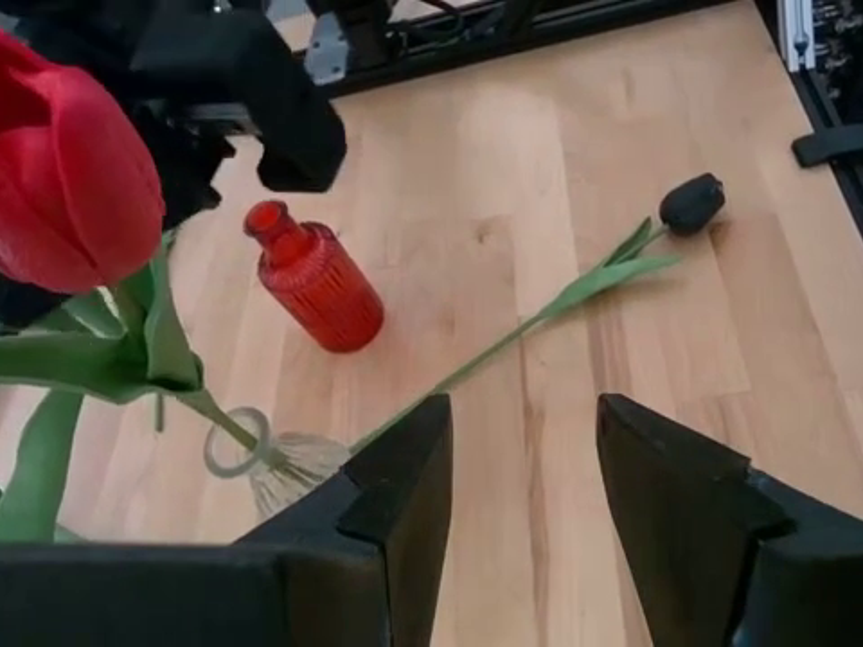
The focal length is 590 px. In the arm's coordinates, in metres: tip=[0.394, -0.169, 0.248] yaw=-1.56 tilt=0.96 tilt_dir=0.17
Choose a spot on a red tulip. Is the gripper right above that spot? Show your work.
Red tulip: pixel (22, 153)
Spot straight below the gripper: (590, 619)
Gap right in the image ~ -0.060 m
Gap up in the image ~ 0.019 m
Image right, in the arm's axes = (cos(yaw), sin(yaw)) = (cos(-1.56), sin(-1.56)) = (0.011, -1.000)
Image up, in the arm's axes = (-sin(yaw), cos(yaw)) = (1.000, 0.011)
Move = gap right * image right + gap up * image up = -0.060 * (0.011, -1.000) + 0.019 * (1.000, 0.011) = (0.018, 0.060) m
Goal = tip + move = (0.394, -0.169) + (0.018, 0.060) = (0.412, -0.109) m
Length of the move = sqrt(0.018**2 + 0.060**2) = 0.063 m
Lined up (within 0.02 m)? 0.063 >= 0.02, so no
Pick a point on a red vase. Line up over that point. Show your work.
Red vase: pixel (313, 279)
Spot straight below the gripper: (590, 619)
Gap right in the image ~ -0.152 m
Gap up in the image ~ 0.193 m
Image right, in the arm's axes = (cos(yaw), sin(yaw)) = (cos(-1.56), sin(-1.56)) = (0.011, -1.000)
Image up, in the arm's axes = (-sin(yaw), cos(yaw)) = (1.000, 0.011)
Move = gap right * image right + gap up * image up = -0.152 * (0.011, -1.000) + 0.193 * (1.000, 0.011) = (0.191, 0.154) m
Goal = tip + move = (0.394, -0.169) + (0.191, 0.154) = (0.585, -0.015) m
Length of the move = sqrt(0.191**2 + 0.154**2) = 0.245 m
Already lined up (within 0.02 m)? 0.245 >= 0.02, so no
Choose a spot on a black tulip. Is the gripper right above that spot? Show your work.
Black tulip: pixel (693, 200)
Spot straight below the gripper: (590, 619)
Gap right in the image ~ 0.099 m
Gap up in the image ~ 0.248 m
Image right, in the arm's axes = (cos(yaw), sin(yaw)) = (cos(-1.56), sin(-1.56)) = (0.011, -1.000)
Image up, in the arm's axes = (-sin(yaw), cos(yaw)) = (1.000, 0.011)
Move = gap right * image right + gap up * image up = 0.099 * (0.011, -1.000) + 0.248 * (1.000, 0.011) = (0.249, -0.096) m
Goal = tip + move = (0.394, -0.169) + (0.249, -0.096) = (0.643, -0.265) m
Length of the move = sqrt(0.249**2 + (-0.096)**2) = 0.267 m
Lined up (within 0.02 m)? 0.267 >= 0.02, so no
